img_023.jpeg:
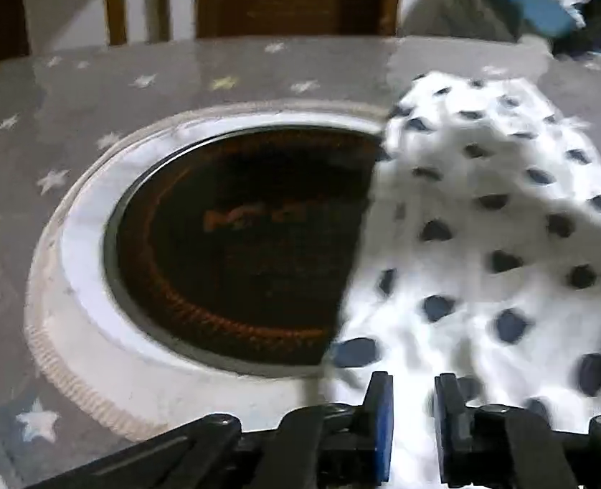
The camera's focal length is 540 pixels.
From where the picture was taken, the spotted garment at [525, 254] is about 28.2 cm away.
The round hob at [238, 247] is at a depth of 31.1 cm.
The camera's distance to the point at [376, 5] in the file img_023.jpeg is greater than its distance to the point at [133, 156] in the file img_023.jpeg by 187.9 cm.
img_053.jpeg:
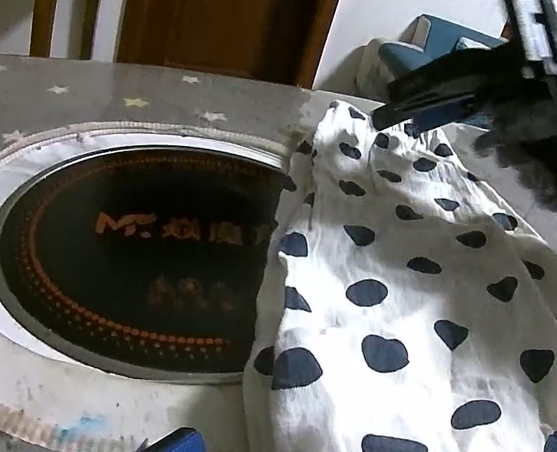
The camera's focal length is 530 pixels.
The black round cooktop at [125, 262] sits 27.0 cm from the camera.
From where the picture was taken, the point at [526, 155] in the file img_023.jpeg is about 36.0 cm away.
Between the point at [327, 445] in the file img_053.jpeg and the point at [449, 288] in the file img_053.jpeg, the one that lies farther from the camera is the point at [449, 288] in the file img_053.jpeg.
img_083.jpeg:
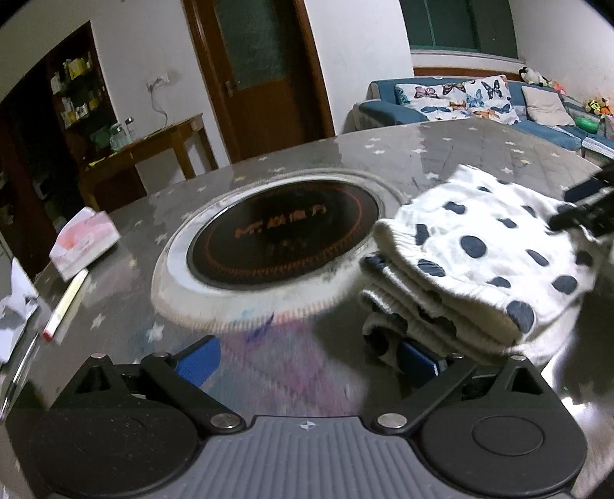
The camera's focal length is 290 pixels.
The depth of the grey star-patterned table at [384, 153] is 44.2 cm.
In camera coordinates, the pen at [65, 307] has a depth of 28.2 cm.
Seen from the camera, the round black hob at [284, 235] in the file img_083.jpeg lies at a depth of 30.8 cm.
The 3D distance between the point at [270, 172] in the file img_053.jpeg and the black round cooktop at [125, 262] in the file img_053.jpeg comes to 15.8 cm.
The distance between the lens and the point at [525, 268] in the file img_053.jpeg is 29.4 cm.
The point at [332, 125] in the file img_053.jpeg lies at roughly 44.2 cm from the camera.
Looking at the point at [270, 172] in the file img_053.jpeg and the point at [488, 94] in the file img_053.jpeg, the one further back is the point at [270, 172] in the file img_053.jpeg.
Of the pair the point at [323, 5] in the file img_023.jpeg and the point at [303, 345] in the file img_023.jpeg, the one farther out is the point at [323, 5] in the file img_023.jpeg.
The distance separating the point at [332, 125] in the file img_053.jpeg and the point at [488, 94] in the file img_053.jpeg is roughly 15.7 cm.
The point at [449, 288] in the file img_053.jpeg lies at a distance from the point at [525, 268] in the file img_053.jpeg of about 5.9 cm.
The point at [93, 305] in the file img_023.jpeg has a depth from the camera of 27.4 cm.
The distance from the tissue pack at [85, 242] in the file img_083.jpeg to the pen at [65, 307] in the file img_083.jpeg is 10.8 cm.
